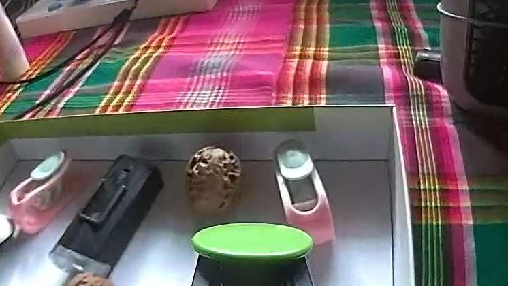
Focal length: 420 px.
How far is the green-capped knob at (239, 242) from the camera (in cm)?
11.2
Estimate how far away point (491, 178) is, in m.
0.182
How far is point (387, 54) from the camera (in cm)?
27.5
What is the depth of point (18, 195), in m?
0.207
